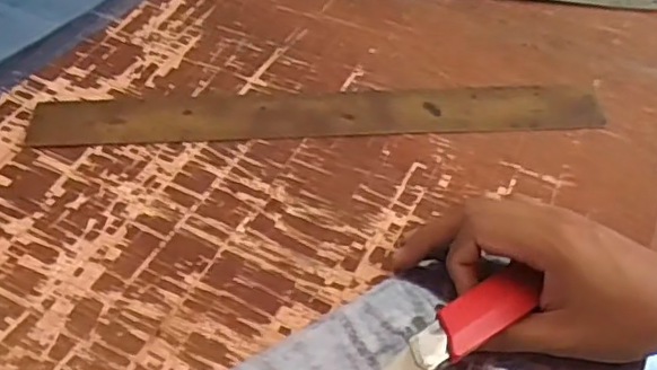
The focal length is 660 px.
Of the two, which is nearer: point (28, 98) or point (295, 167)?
point (295, 167)

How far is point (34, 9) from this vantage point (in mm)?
592

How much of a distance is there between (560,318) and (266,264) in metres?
0.181

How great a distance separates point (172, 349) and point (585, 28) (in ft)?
1.476

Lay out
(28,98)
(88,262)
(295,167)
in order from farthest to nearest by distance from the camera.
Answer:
(28,98) → (295,167) → (88,262)

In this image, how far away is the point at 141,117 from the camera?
1.695 ft

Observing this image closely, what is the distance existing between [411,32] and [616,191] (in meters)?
0.233

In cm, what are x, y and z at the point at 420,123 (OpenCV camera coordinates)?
(7.2, -4.8, 51.5)

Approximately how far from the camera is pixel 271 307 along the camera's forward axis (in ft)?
1.344

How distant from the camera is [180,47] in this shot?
585 millimetres

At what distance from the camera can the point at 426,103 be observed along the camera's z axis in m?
0.528

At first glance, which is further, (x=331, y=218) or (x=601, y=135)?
(x=601, y=135)

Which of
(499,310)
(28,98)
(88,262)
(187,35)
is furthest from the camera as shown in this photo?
(187,35)

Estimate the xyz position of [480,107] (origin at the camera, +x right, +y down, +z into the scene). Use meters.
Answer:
(0.120, -0.061, 0.524)

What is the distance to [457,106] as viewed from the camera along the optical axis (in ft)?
1.723

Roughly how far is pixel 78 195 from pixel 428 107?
0.893 feet

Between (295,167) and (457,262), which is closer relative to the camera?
(457,262)

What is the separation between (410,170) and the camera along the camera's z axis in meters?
0.483

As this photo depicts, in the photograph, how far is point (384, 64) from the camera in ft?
1.858

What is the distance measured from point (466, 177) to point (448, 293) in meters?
0.094

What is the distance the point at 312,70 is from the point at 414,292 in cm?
22.8

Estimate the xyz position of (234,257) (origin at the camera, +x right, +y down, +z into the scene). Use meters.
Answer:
(-0.062, 0.048, 0.434)

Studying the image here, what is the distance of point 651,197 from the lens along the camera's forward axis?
46.9 centimetres
